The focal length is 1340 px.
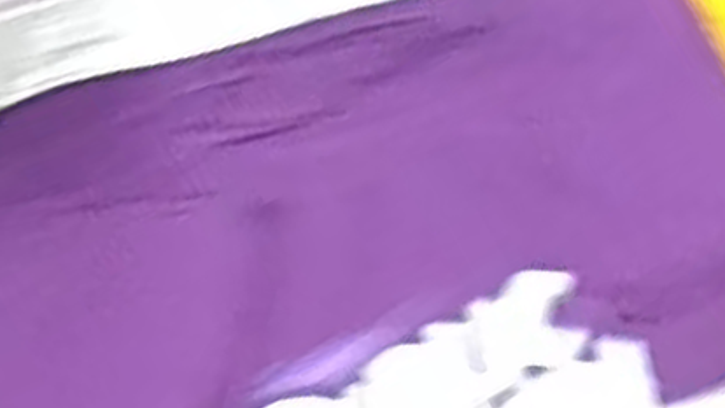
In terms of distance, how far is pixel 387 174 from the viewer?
860 millimetres

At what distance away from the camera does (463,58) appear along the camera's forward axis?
2.963ft

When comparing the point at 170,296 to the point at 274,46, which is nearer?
the point at 170,296

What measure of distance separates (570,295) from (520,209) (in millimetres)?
73

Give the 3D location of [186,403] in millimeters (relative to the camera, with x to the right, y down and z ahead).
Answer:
(-99, 114, 773)

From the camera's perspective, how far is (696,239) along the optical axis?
2.610 ft

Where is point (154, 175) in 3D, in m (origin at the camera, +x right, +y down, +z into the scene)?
(-0.128, -0.017, 0.860)

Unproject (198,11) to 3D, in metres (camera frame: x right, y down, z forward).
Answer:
(-0.110, -0.130, 0.939)

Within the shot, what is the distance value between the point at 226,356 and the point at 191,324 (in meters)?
0.033

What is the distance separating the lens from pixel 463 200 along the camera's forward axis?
84.0 cm

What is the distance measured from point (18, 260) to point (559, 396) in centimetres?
34.8

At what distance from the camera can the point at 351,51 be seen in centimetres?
91.0

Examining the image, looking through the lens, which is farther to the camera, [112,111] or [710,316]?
[112,111]

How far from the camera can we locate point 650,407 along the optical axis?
74.1cm

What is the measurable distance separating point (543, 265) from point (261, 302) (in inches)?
6.69

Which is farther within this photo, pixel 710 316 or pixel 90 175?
pixel 90 175

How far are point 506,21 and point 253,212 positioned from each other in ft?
0.721

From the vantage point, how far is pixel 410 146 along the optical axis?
34.21 inches

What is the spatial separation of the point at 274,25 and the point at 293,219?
173 mm

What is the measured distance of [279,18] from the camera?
0.950 metres

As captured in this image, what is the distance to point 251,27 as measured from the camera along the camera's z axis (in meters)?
0.949
